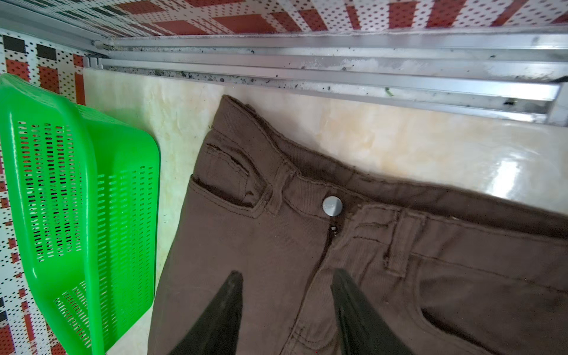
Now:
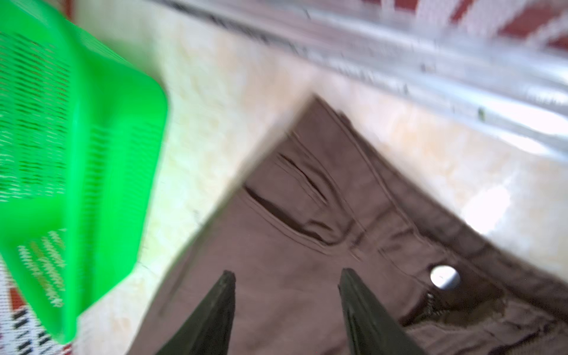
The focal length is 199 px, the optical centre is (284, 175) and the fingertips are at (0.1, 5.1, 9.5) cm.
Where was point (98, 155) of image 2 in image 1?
[106, 198]
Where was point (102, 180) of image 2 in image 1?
[112, 218]
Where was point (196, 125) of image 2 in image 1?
[181, 159]
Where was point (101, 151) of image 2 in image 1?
[108, 194]
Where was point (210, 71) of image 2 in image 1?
[184, 114]
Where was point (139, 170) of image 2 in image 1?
[142, 206]
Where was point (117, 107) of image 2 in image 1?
[116, 158]
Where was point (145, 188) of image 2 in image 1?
[150, 222]
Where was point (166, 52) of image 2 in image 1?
[152, 108]
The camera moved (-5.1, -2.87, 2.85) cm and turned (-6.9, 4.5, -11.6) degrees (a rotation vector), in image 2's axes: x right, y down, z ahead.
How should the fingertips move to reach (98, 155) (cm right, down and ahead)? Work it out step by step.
In image 1: (106, 198)
Lens distortion: small
Without the rotation = (106, 198) rotated by (6.9, -4.5, 11.6) degrees = (76, 134)
Disparity in x = 76 - 98 = -22 px
Pixels from centre = 76 - 284 = -208 px
Depth = (focal length × move right - pixels from centre × move ahead) / disparity = (199 × (-5.1) - (-208) × 2.85) / (-22) = (-1014.9 - (-592.8)) / (-22) = -422.1 / (-22) = 19.2 cm
Right of the camera = (x - centre x) × depth / focal length = (98 - 284) × 19.2 / 199 = -17.9 cm
Down from the camera = (y - centre y) × depth / focal length = (155 - 175) × 19.2 / 199 = -1.9 cm
Offset = (right, down, depth) - fingertips = (-17.9, -1.9, 19.2) - (0.1, 5.1, 9.5) = (-18.0, -7.0, 9.7) cm
Would the fingertips close on that exact spot? no
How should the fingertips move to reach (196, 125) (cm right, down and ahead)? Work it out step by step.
In image 1: (181, 159)
Lens distortion: small
Without the rotation = (181, 159) rotated by (6.9, -4.5, 11.6) degrees = (166, 110)
Disparity in x = 166 - 196 = -30 px
Pixels from centre = 166 - 284 = -118 px
Depth = (focal length × move right - pixels from centre × move ahead) / disparity = (199 × (-5.1) - (-118) × 2.85) / (-30) = (-1014.9 - (-336.3)) / (-30) = -678.6 / (-30) = 22.6 cm
Right of the camera ≈ -9.9 cm
Down from the camera ≈ -5.3 cm
Offset = (right, down, depth) - fingertips = (-9.9, -5.3, 22.6) - (0.1, 5.1, 9.5) = (-10.0, -10.4, 13.1) cm
Would the fingertips close on that exact spot? no
